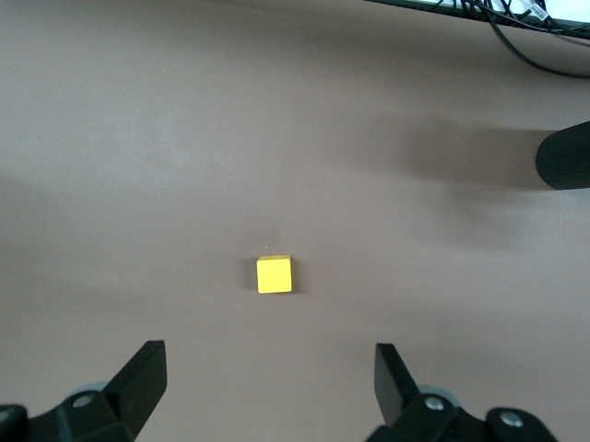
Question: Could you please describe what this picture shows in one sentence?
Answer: A small yellow block sits on a plain greyish surface, with two black gripper fingers at the bottom, a dark rounded object at the right and some black cables at the top right.

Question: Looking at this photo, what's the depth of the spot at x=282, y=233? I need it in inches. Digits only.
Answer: 22.7

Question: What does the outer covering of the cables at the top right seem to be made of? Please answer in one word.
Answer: Plastic

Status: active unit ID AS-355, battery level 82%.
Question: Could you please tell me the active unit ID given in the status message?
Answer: The active unit ID is AS-355.

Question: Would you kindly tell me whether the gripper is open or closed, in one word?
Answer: Open

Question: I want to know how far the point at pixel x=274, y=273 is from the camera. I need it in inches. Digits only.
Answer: 20.7

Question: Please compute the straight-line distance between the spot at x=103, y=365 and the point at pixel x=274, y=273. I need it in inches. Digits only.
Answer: 13.1

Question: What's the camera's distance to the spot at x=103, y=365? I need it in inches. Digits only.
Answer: 23.0

